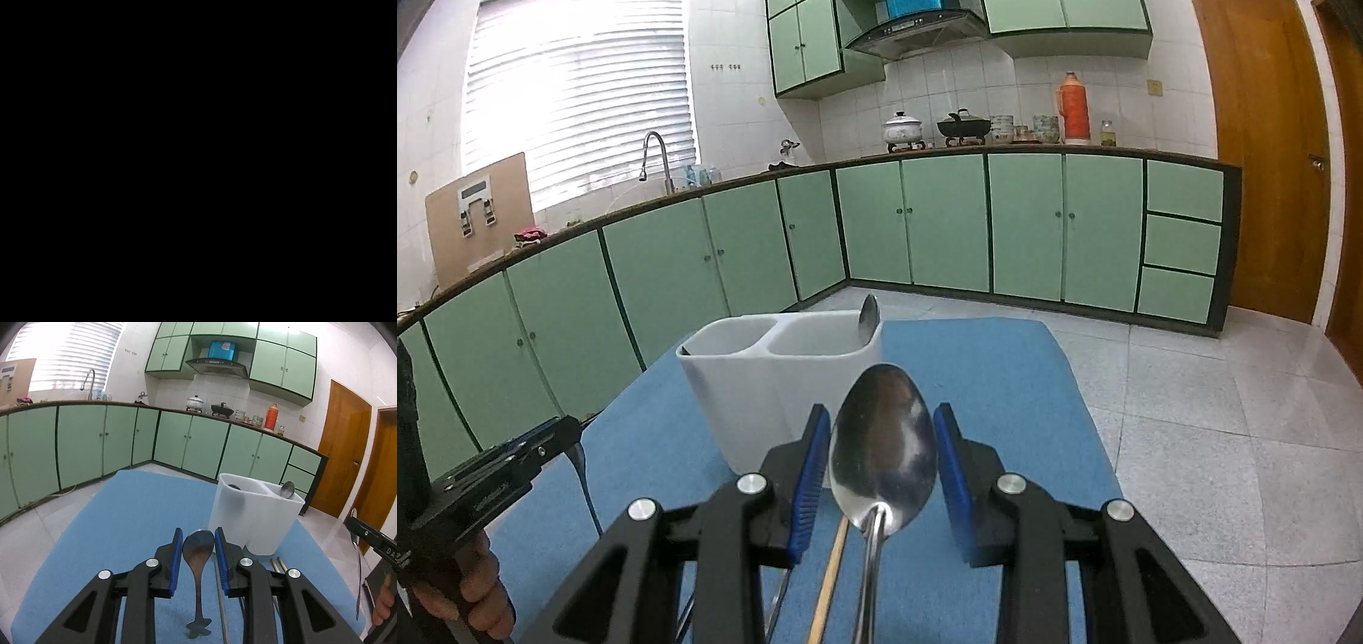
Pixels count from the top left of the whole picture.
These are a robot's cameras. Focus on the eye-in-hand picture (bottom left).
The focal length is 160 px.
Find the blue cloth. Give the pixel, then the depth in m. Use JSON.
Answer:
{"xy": [125, 522], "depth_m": 0.259}

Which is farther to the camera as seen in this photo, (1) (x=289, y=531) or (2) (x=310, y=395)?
(2) (x=310, y=395)

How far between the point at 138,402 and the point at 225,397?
47.01 inches

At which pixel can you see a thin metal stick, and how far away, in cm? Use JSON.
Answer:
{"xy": [222, 600], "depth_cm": 15.9}

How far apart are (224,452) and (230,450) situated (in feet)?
0.249

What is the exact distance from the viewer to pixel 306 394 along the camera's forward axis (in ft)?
4.166

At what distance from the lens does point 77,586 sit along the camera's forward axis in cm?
12.1

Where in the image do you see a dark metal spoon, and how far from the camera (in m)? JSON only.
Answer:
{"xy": [198, 551], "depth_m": 0.114}

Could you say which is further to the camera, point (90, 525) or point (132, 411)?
point (132, 411)

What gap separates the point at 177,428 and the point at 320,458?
170.3 centimetres

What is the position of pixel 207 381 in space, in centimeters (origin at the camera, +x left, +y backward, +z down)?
(-13.2, -203.7, -152.0)

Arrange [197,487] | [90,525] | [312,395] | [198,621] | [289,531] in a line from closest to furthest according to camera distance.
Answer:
[198,621]
[90,525]
[289,531]
[197,487]
[312,395]

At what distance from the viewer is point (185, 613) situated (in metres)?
0.136

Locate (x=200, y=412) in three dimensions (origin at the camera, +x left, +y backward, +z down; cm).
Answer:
(-2.6, -199.0, -95.5)

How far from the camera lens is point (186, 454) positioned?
193.7 centimetres

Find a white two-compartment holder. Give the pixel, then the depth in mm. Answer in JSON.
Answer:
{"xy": [256, 517], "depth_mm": 217}

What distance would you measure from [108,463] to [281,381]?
203.2 centimetres

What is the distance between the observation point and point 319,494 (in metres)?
1.895

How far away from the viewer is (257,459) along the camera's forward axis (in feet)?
5.354

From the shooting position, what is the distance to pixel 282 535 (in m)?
0.236

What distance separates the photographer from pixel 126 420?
55.95 inches
